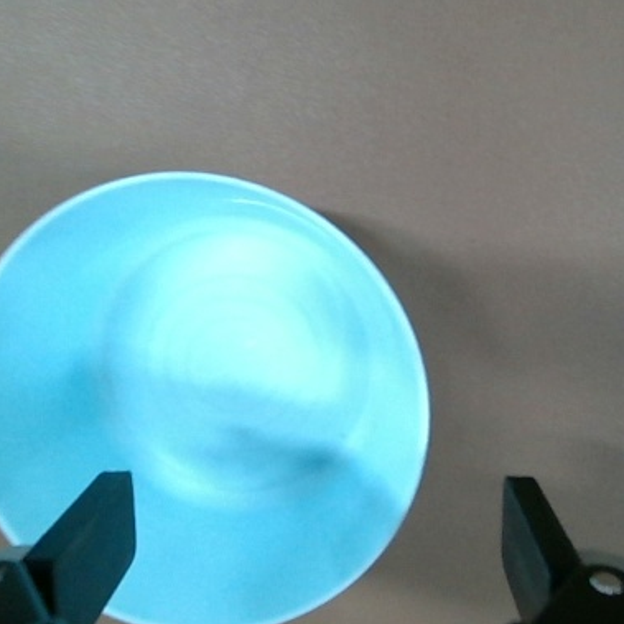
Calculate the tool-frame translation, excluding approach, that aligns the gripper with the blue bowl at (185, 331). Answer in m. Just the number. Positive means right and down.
[-0.044, -0.034]
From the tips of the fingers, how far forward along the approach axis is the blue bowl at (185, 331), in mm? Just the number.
35
